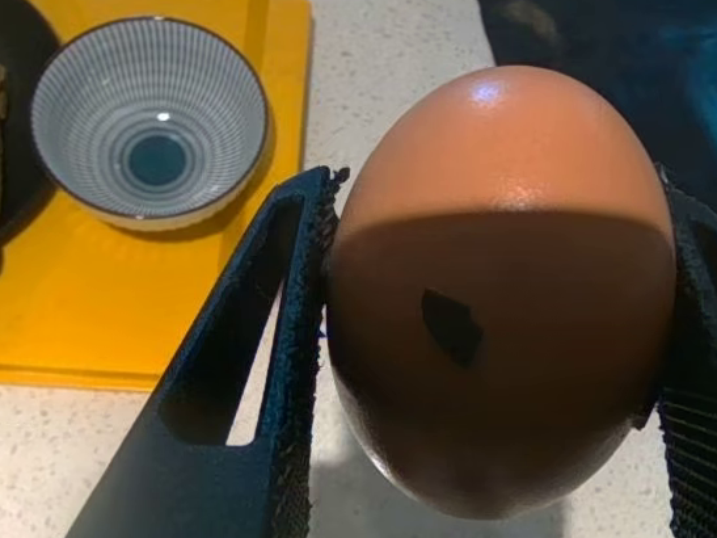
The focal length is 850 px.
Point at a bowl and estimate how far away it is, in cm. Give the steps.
Position in the image: (150, 116)
Opposite edges: (59, 51), (241, 188)
Size in pixels = sqrt((241 - 59)**2 + (188 - 51)**2) = 228 px
Real size ~ 11.7 cm
Depth = focal length * real size / size in pixels = 850 * 11.7 / 228 = 43.6 cm
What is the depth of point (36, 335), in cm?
42.9
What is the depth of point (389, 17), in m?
0.55
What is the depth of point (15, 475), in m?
0.41
